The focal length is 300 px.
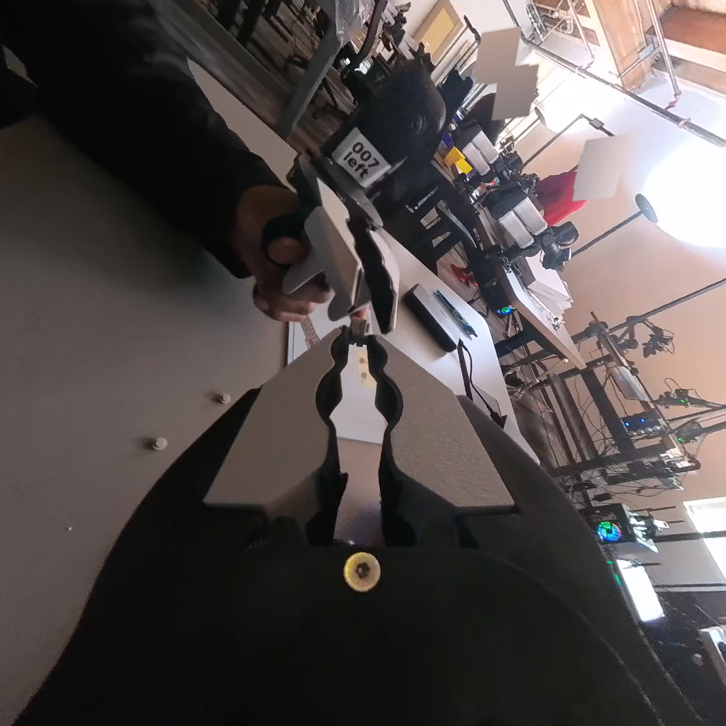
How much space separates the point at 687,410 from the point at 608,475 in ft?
2.858

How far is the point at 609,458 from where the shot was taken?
2334 mm

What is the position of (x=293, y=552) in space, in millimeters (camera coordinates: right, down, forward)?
(-12, 33, 53)

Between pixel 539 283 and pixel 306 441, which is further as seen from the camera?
pixel 539 283

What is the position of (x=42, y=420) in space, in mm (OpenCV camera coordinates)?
(-174, 31, 165)

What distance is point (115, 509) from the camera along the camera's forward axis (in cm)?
16.8

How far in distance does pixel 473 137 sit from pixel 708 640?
7.520ft

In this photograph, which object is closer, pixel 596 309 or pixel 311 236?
pixel 311 236

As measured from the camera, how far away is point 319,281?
23.0cm

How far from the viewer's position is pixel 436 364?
50.1 centimetres

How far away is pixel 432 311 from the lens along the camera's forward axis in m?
0.534

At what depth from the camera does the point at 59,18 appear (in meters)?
0.220

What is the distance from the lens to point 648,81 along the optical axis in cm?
442.9

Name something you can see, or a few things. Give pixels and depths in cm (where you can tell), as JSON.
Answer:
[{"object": "sheet", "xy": [302, 345]}, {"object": "black box", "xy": [432, 318], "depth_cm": 52.5}]

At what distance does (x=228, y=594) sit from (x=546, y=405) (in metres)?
4.411

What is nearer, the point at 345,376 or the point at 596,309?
the point at 345,376

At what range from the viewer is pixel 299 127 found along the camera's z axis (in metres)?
2.588

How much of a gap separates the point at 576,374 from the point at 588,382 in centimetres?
18.1
